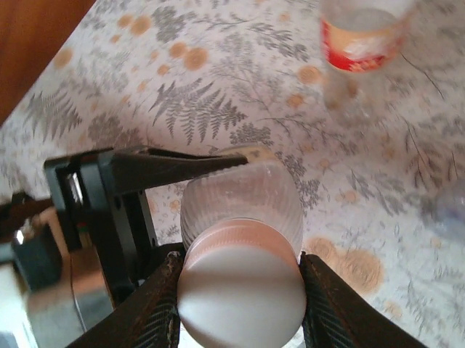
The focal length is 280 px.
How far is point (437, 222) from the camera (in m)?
0.277
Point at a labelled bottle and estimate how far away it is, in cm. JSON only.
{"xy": [360, 40], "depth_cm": 19.0}
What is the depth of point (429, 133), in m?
0.301
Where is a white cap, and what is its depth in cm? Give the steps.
Position in the image: (240, 300)
Edge pixels: (178, 283), (303, 283)
Size in the image = 303 - 178 = 125 px
True size ≈ 3.7 cm
Depth = focal length × true size / size in the image = 280 × 3.7 / 125 = 8.3 cm
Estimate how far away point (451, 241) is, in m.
0.269
